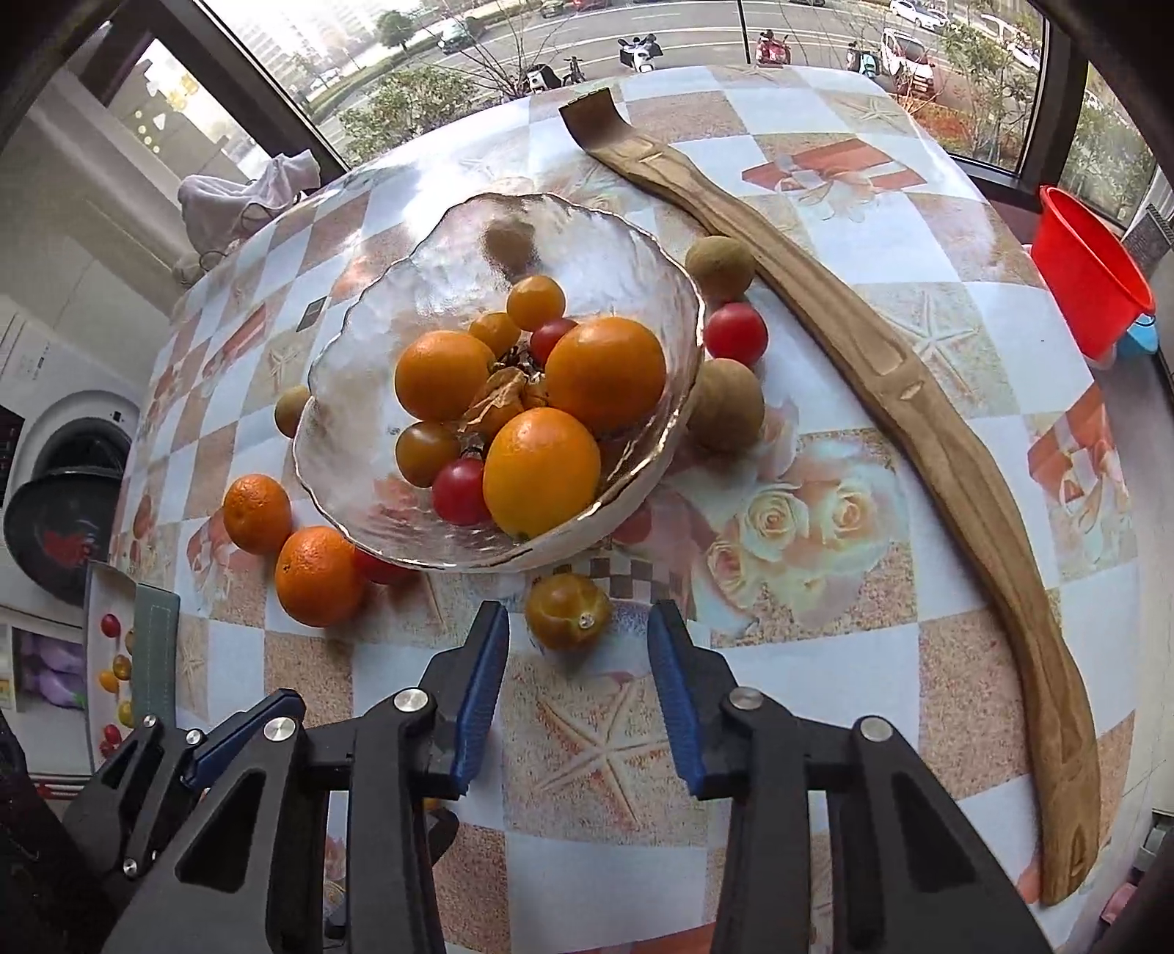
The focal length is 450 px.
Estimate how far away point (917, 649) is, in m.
0.10
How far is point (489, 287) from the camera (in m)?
0.17
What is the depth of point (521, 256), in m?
0.15
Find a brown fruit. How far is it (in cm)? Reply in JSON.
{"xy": [287, 412], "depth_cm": 18.0}
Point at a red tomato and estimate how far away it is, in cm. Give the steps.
Location: (458, 501)
Opposite edges: (455, 461), (463, 524)
Size in the image = √((463 - 455)² + (524 - 461)²) = 64 px
Physical size ≈ 2.0 cm
Distance = focal length × physical size / size in the image = 450 × 2.0 / 64 = 14.1 cm
